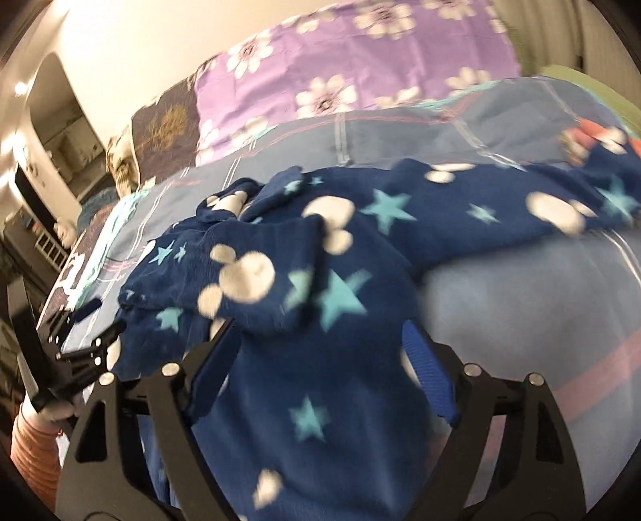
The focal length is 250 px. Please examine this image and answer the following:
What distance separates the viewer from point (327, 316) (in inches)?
7.09

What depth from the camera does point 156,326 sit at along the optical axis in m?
0.236

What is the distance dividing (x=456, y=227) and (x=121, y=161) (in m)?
1.601

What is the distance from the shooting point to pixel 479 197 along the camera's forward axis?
0.198 m

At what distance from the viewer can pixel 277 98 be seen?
2.680ft

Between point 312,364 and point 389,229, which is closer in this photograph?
point 312,364

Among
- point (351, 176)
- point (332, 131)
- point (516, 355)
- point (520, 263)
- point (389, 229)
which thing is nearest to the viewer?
point (516, 355)

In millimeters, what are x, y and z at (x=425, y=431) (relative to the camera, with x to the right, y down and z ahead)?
(61, 104, 105)

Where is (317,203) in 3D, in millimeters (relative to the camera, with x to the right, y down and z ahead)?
(-5, -57, 283)

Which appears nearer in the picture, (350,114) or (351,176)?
(351,176)

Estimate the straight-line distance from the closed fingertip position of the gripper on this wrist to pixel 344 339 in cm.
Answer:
4.1

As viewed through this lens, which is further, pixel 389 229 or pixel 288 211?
pixel 288 211

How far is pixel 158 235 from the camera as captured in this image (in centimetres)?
54.8

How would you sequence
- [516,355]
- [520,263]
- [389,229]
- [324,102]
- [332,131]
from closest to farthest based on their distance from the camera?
[516,355]
[520,263]
[389,229]
[332,131]
[324,102]

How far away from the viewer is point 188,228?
14.66 inches

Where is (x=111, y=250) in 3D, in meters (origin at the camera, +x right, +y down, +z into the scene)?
(-0.643, -0.007, 0.549)

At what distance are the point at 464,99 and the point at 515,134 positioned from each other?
211 mm

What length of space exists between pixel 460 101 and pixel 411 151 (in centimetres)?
26.1

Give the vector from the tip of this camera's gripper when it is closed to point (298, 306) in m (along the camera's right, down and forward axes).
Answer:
(-0.019, 0.005, 0.058)

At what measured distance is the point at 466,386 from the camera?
0.062m

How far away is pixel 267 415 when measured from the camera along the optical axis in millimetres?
140

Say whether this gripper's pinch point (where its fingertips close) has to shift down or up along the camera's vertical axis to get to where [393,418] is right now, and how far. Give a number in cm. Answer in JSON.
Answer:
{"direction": "down", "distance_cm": 5.9}

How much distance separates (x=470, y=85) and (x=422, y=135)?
1.597ft

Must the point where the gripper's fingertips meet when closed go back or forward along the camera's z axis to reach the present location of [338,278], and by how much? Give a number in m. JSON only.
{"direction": "forward", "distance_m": 0.073}

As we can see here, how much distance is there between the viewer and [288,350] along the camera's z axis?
172 mm

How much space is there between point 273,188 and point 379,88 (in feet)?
2.282

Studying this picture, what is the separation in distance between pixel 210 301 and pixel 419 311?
0.581ft
